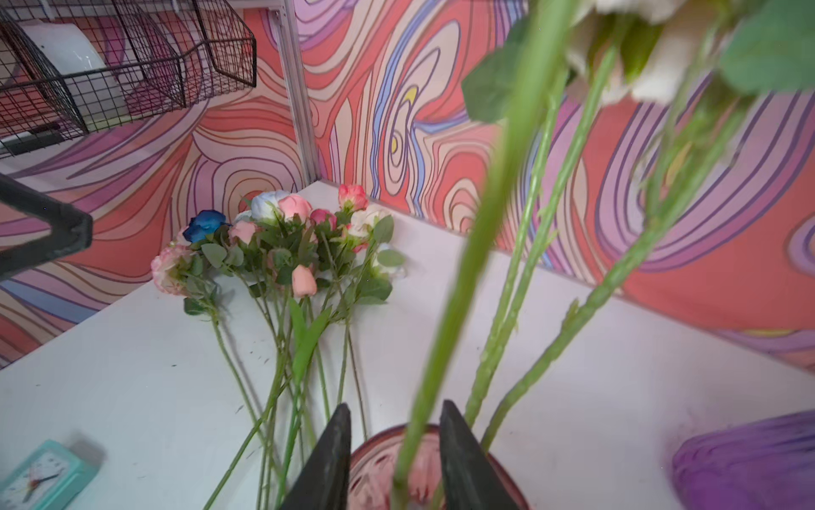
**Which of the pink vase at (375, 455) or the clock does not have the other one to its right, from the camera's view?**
The pink vase.

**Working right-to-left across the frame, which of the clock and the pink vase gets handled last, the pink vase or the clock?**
The clock.

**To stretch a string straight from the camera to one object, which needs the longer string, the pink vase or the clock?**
The clock.

